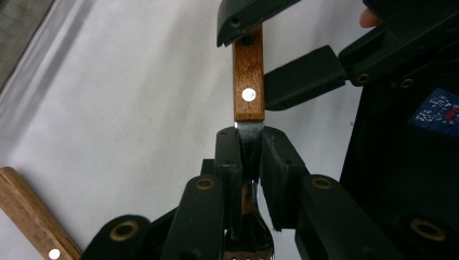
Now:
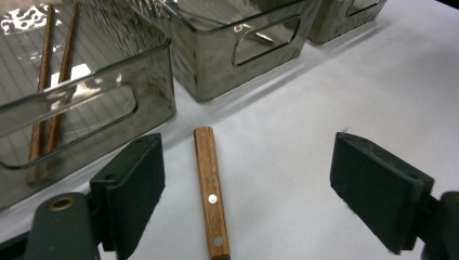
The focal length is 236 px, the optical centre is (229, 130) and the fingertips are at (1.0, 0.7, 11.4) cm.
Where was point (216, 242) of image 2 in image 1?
out of view
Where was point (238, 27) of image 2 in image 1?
out of view
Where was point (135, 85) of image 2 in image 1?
out of view
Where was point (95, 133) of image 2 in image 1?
out of view
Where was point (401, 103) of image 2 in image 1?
out of view
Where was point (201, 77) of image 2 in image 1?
out of view
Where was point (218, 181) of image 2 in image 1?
[51, 229]
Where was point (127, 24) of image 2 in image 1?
out of view
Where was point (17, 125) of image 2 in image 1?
out of view
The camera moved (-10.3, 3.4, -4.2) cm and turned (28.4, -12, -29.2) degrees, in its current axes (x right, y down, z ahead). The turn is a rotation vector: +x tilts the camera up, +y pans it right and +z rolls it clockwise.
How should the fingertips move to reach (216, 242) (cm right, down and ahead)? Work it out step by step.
Match in image 1: out of view, so can't triangulate
Depth ≈ 14.8 cm
Right of the camera = (x - centre x) · depth / focal length = (216 - 229) · 14.8 / 236 = -0.8 cm
Down from the camera = (y - centre y) · depth / focal length = (242 - 130) · 14.8 / 236 = 7.0 cm
Offset = (right, down, depth) - fingertips = (-0.8, 7.0, 14.8) - (1.0, 0.7, 11.4) = (-1.8, 6.3, 3.4) cm
Between the fingers? no
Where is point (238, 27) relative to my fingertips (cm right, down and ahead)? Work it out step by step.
Match in image 1: out of view, so can't triangulate
Depth ≈ 18.0 cm
Right of the camera = (x - centre x) · depth / focal length = (238 - 229) · 18.0 / 236 = 0.7 cm
Down from the camera = (y - centre y) · depth / focal length = (27 - 130) · 18.0 / 236 = -7.9 cm
Offset = (right, down, depth) - fingertips = (0.7, -7.9, 18.0) - (1.0, 0.7, 11.4) = (-0.3, -8.6, 6.6) cm
Between the fingers? no
